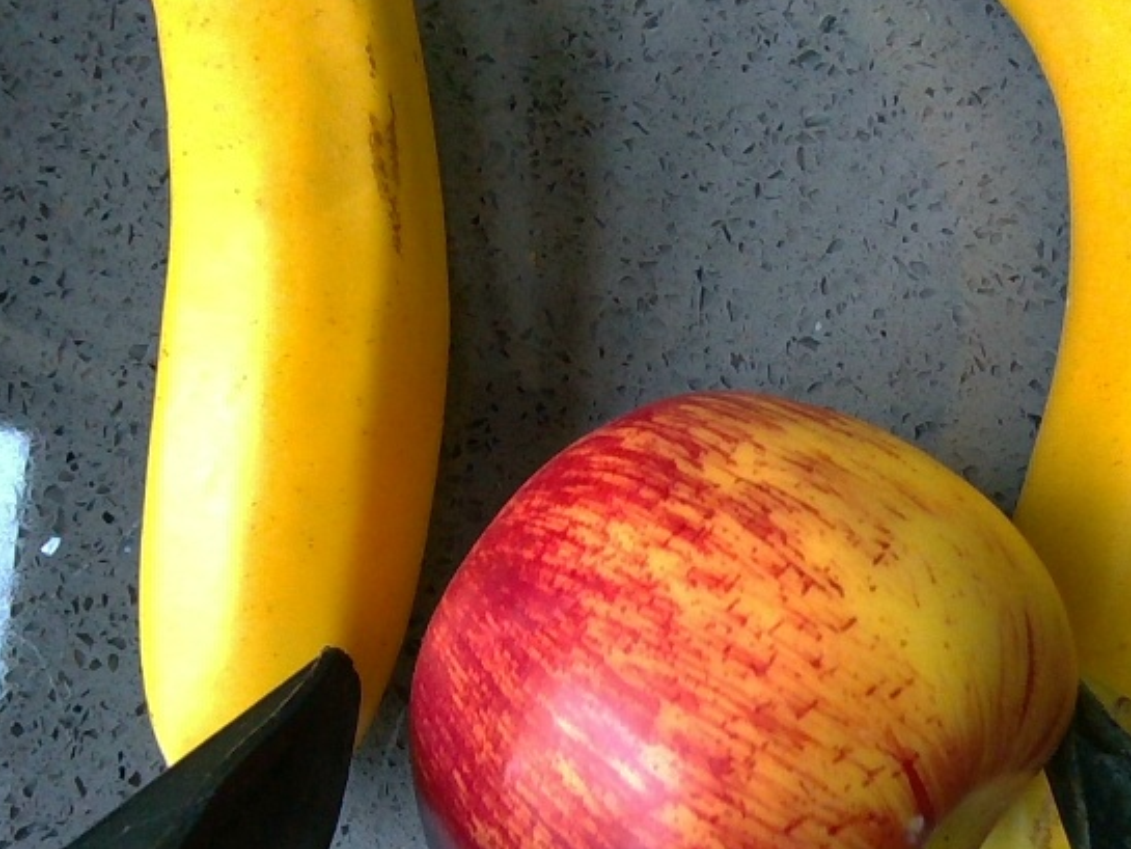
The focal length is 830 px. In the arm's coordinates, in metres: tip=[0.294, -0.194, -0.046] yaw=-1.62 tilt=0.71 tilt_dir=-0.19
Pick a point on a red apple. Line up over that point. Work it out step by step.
Red apple: at (737, 683)
Where the gripper would land: (683, 679)
Gap right in the picture ≈ -0.003 m
Gap up in the picture ≈ 0.000 m
Picture right, in the arm's axes = (cos(yaw), sin(yaw)) = (cos(-1.62), sin(-1.62)) = (-0.049, -0.999)
Picture up, in the arm's axes = (-sin(yaw), cos(yaw)) = (0.999, -0.049)
Move = gap right × picture right + gap up × picture up = -0.003 × (-0.049, -0.999) + 0.000 × (0.999, -0.049) = (0.000, 0.003) m
Target = tip + move = (0.294, -0.194) + (0.000, 0.003) = (0.294, -0.191) m
Distance to move = √(0.000² + 0.003²) = 0.003 m
Already lined up (within 0.02 m)? 0.003 < 0.02, so yes
